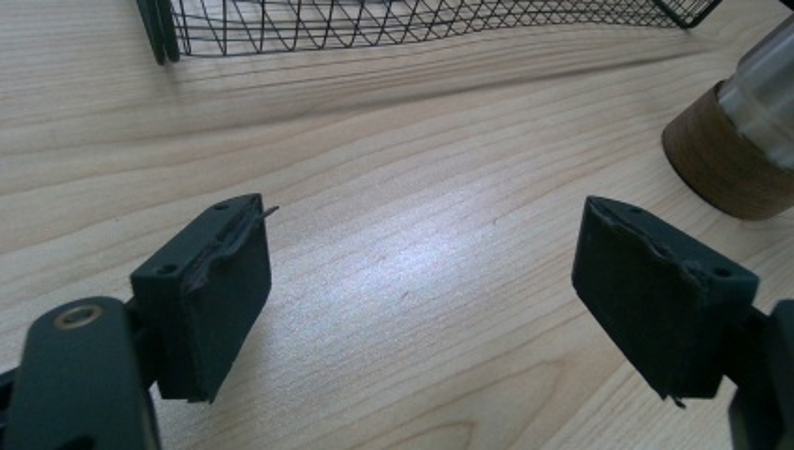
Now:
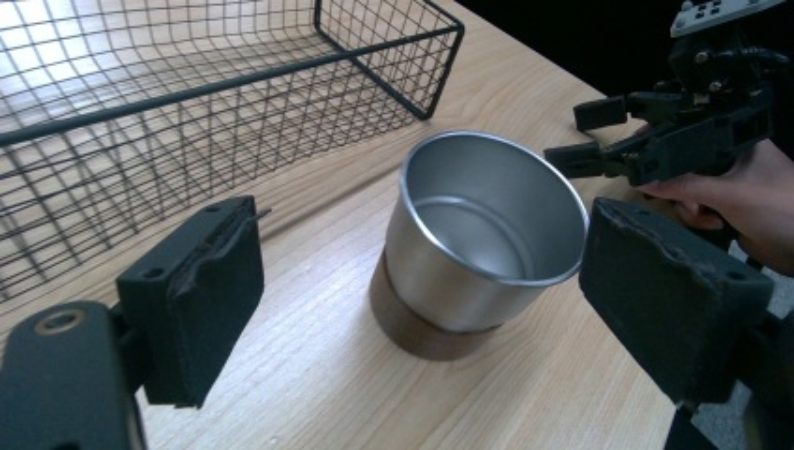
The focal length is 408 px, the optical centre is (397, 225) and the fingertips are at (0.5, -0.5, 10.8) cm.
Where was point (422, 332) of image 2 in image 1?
[746, 170]
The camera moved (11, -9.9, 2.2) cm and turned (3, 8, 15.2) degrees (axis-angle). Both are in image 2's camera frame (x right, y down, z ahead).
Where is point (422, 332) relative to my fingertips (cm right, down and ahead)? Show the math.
Match in image 1: (746, 170)
Lens distortion: small
Without the rotation = (746, 170) rotated by (-3, -8, -15.2) degrees = (635, 123)
Parallax in x = 635 - 422 = 213 px
Pixels from centre = 635 - 397 = 238 px
Depth = (focal length * move right - pixels from centre * move ahead) / parallax = (408 * 11 - 238 * 2.2) / 213 = (4488 - 523.6) / 213 = 3964.4 / 213 = 18.6 cm
Right of the camera = (x - centre x) * depth / focal length = (422 - 397) * 18.6 / 408 = 1.1 cm
Down from the camera = (y - centre y) * depth / focal length = (332 - 225) * 18.6 / 408 = 4.9 cm
Offset = (right, down, depth) - fingertips = (1.1, 4.9, 18.6) - (0.5, -0.5, 10.8) = (0.6, 5.4, 7.8) cm
Between the fingers? no
